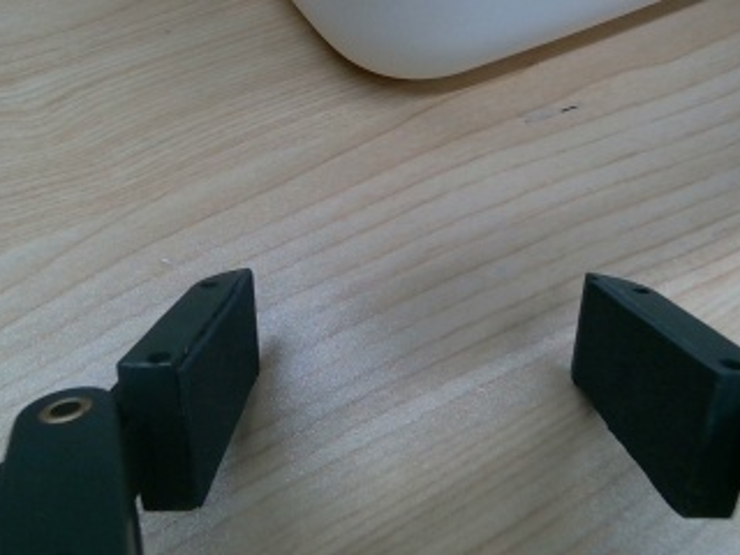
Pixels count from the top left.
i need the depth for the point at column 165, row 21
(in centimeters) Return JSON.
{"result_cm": 16.2}
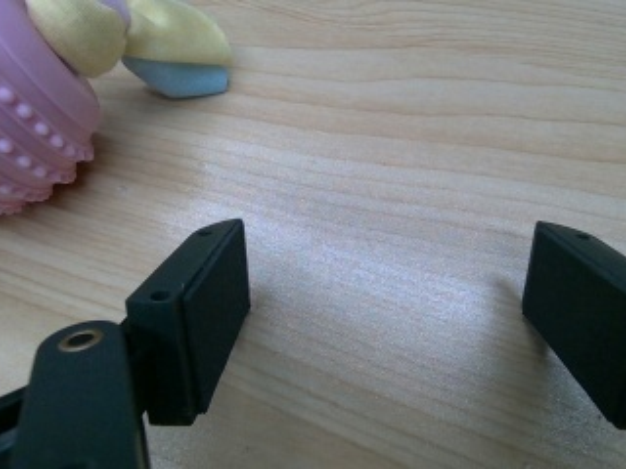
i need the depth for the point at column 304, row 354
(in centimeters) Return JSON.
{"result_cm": 9.8}
